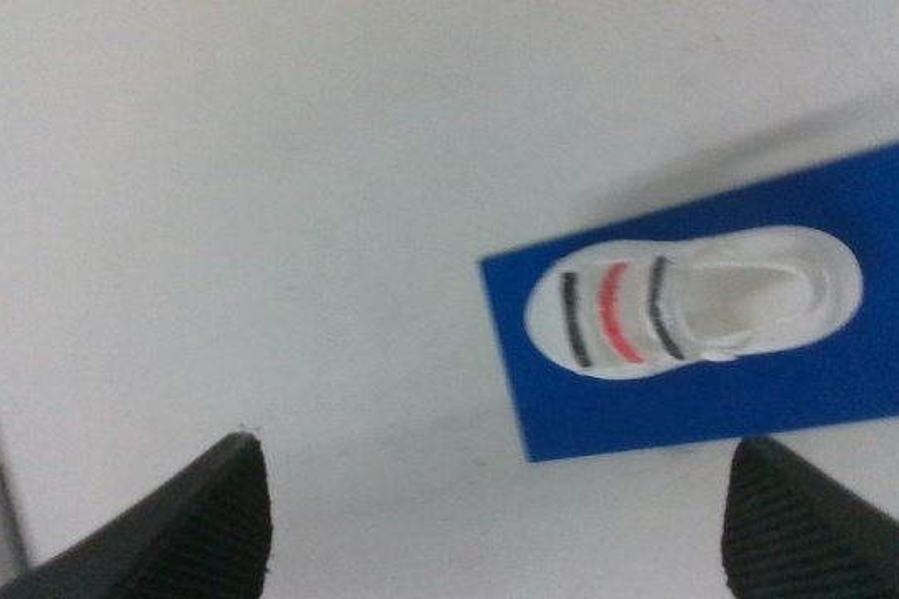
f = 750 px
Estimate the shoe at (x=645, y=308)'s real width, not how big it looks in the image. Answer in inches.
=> about 2.0 inches
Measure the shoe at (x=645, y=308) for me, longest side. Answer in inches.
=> about 5.4 inches
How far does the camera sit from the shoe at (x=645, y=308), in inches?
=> about 12.5 inches
